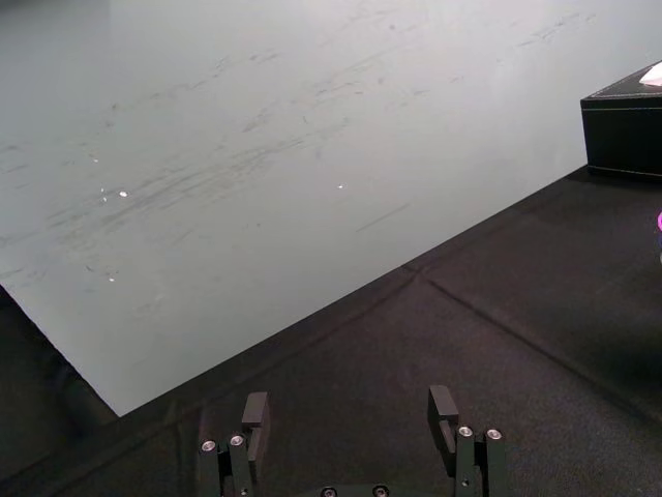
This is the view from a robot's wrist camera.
### From the camera's point of view, how much farther is the spot at (44, 110) than the spot at (608, 406)?
(A) 0.478 m
(B) 0.191 m
(C) 0.121 m
(D) 0.302 m
(D) 0.302 m

### I need to know if the spot at (1, 373) is closer than 0.3 m to the camera.
(A) Yes
(B) No
(B) No

### Estimate the distance from the camera to the spot at (636, 271).
(A) 0.564 m
(B) 0.915 m
(C) 0.347 m
(C) 0.347 m

### Camera-to-spot at (20, 214) range?
(A) 0.575 m
(B) 2.390 m
(C) 1.487 m
(D) 0.925 m
(A) 0.575 m

### Let me know the depth of the spot at (213, 279).
(A) 0.311 m
(B) 0.068 m
(C) 0.664 m
(D) 0.146 m
(C) 0.664 m

### What depth does the camera see the spot at (416, 430) at?
(A) 0.034 m
(B) 0.072 m
(C) 0.333 m
(D) 0.155 m
(C) 0.333 m

